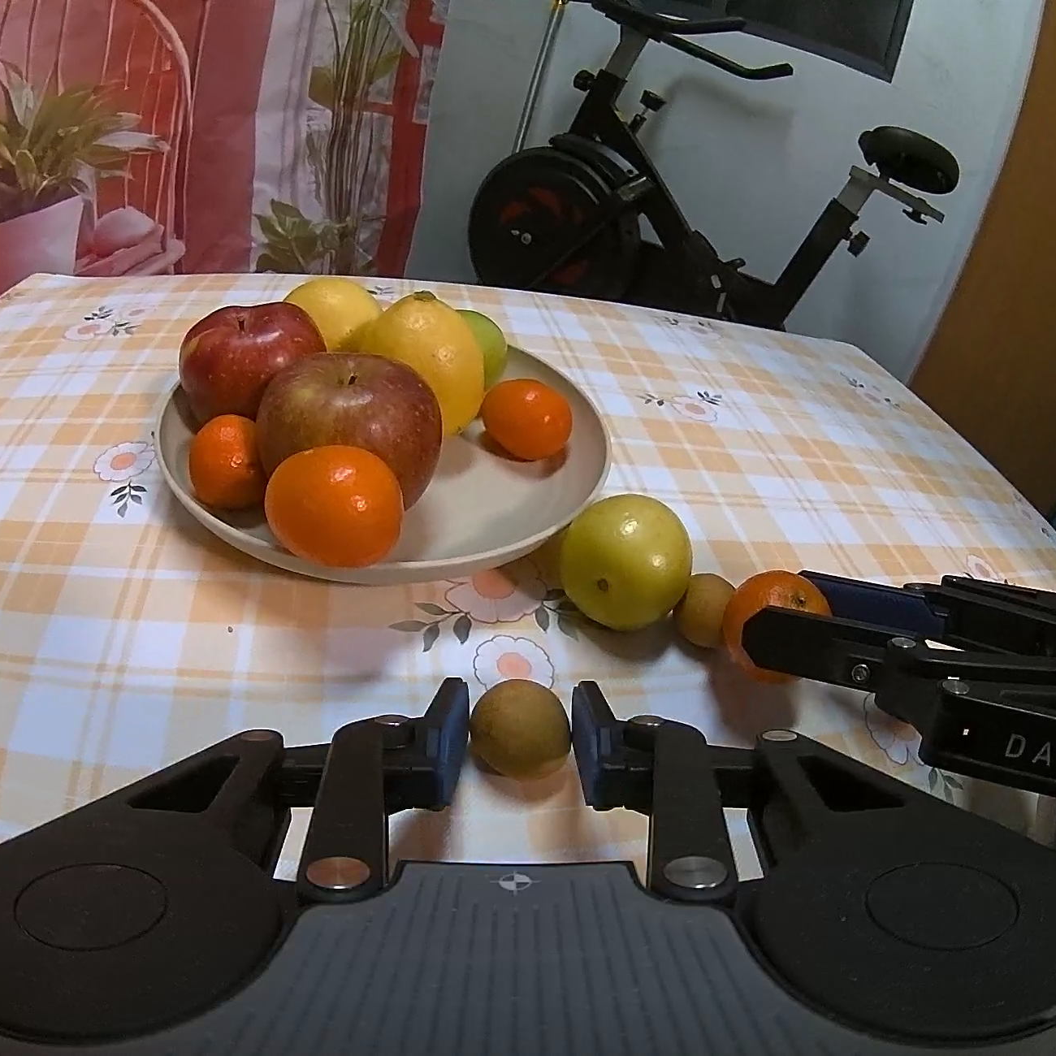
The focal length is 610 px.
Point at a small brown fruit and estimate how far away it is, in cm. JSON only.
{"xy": [519, 729], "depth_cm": 15.3}
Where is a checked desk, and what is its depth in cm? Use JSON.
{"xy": [42, 618], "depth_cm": 16.7}
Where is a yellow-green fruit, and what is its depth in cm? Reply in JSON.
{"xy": [625, 561], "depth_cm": 19.3}
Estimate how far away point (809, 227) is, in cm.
116.8
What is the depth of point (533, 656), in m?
0.203
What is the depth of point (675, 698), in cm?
20.1
